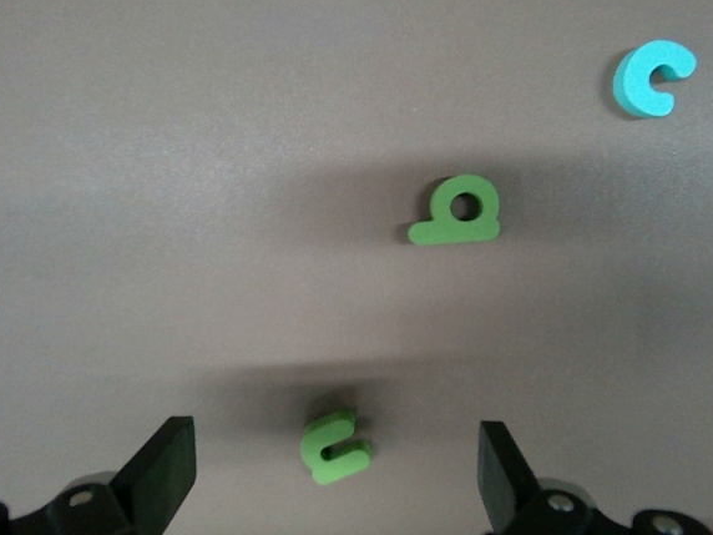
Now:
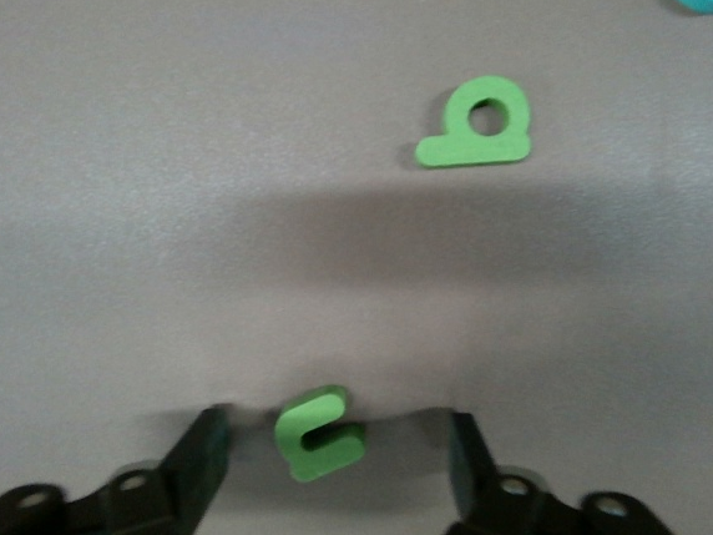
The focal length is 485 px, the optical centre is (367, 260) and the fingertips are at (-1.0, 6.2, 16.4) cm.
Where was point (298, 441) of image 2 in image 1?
[318, 454]
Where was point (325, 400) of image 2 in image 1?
[339, 424]
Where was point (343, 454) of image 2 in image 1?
[354, 463]
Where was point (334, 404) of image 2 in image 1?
[346, 426]
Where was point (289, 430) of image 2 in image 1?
[311, 445]
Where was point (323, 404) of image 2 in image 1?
[337, 427]
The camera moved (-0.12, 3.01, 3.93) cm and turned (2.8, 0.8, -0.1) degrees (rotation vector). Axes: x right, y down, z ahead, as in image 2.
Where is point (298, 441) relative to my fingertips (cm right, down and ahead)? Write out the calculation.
In image 1: (318, 454)
Lens distortion: small
Without the rotation = (318, 454) rotated by (-2.8, -0.8, 0.1) degrees = (310, 482)
Parallax in y = 482 - 441 = 41 px
Pixels from centre = 482 - 260 = 222 px
Depth = (focal length · move down - pixels from centre · move ahead) / parallax = (485 · 3.01 - 222 · 3.93) / 41 = (1459.85 - 872.46) / 41 = 587.39 / 41 = 14.3 cm
Right of the camera = (x - centre x) · depth / focal length = (298 - 367) · 14.3 / 485 = -2.0 cm
Down from the camera = (y - centre y) · depth / focal length = (441 - 260) · 14.3 / 485 = 5.3 cm
Offset = (right, down, depth) - fingertips = (-2.0, 5.3, 14.3) - (-1.0, 6.2, 16.4) = (-1.0, -0.9, -2.1) cm
Between the fingers? maybe
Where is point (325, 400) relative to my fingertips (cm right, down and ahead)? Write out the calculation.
In image 1: (339, 424)
Lens distortion: small
Without the rotation = (339, 424) rotated by (-2.8, -0.8, 0.1) degrees = (331, 451)
Parallax in y = 451 - 400 = 51 px
Pixels from centre = 451 - 260 = 191 px
Depth = (focal length · move down - pixels from centre · move ahead) / parallax = (485 · 3.01 - 191 · 3.93) / 51 = (1459.85 - 750.63) / 51 = 709.22 / 51 = 13.9 cm
Right of the camera = (x - centre x) · depth / focal length = (325 - 367) · 13.9 / 485 = -1.2 cm
Down from the camera = (y - centre y) · depth / focal length = (400 - 260) · 13.9 / 485 = 4.0 cm
Offset = (right, down, depth) - fingertips = (-1.2, 4.0, 13.9) - (-1.0, 6.2, 16.4) = (-0.2, -2.2, -2.5) cm
Between the fingers? no
